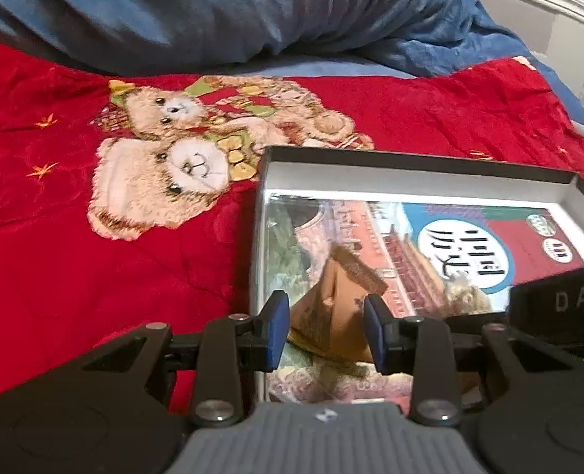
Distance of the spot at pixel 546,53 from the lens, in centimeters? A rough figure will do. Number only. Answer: 103
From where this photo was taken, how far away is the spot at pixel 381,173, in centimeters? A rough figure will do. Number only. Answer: 30
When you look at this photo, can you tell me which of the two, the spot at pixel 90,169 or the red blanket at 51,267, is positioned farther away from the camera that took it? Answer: spot at pixel 90,169
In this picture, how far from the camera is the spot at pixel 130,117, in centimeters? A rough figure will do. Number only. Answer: 38
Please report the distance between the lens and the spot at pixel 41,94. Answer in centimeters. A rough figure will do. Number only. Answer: 38
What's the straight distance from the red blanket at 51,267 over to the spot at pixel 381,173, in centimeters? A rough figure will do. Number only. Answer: 26
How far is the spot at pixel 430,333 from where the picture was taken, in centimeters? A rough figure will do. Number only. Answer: 9
